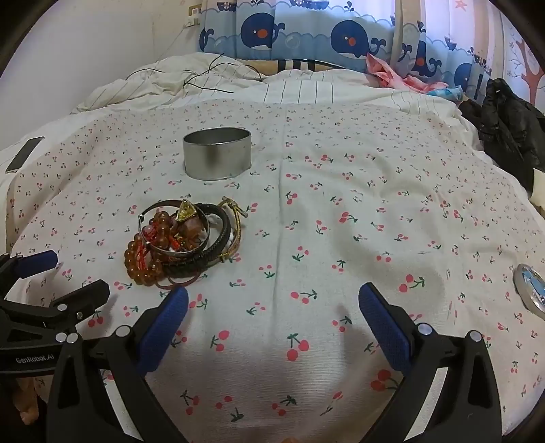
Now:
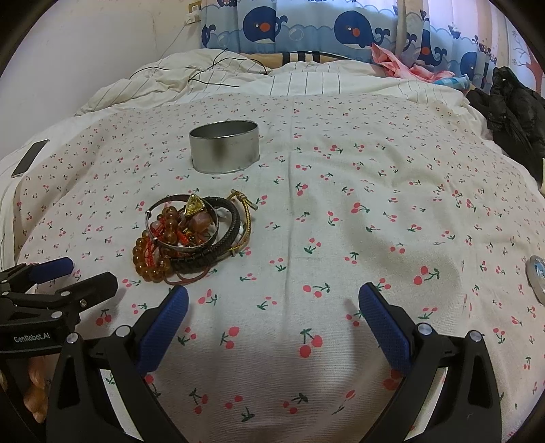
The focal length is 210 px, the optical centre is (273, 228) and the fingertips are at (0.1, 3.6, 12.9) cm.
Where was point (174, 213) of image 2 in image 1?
[166, 218]
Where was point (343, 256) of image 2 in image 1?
[330, 264]
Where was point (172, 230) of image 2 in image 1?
[164, 235]
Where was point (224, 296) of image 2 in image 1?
[214, 300]
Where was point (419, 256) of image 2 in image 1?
[405, 265]
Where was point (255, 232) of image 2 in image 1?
[245, 239]
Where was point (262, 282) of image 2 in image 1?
[252, 288]
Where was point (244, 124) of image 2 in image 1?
[237, 131]
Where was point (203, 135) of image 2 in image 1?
[197, 141]
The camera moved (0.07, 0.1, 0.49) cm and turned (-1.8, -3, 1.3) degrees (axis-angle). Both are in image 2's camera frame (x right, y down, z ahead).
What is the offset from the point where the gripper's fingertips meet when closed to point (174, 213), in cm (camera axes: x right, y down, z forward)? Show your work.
Same point in image 1: (166, 218)
Lens distortion: small
Corrected for the turn = (166, 218) rotated by (1.8, 3, -1.3) degrees = (179, 214)
Disparity in x = 179 - 174 = 5 px, too small to triangulate
Depth by eye ≈ 17.5 cm
Right of the camera ≈ -9.0 cm
Down from the camera ≈ -1.4 cm
From the fingertips = (right, down, depth) - fingertips = (-9.0, -1.4, 17.5) - (0.1, 3.6, 12.9) = (-9.1, -5.0, 4.6) cm
If I closed now, would that point be between the fingertips? no
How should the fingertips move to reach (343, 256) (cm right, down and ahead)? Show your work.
Same point in image 1: (330, 264)
Lens distortion: small
Corrected for the turn = (330, 264) rotated by (1.8, 3, -1.3) degrees = (342, 256)
Disparity in x = 342 - 343 = -1 px, too small to triangulate
Depth by eye ≈ 15.7 cm
Right of the camera ≈ 5.4 cm
Down from the camera ≈ 2.1 cm
From the fingertips = (right, down, depth) - fingertips = (5.4, 2.1, 15.7) - (0.1, 3.6, 12.9) = (5.3, -1.5, 2.8) cm
If I closed now, would that point be between the fingertips? no
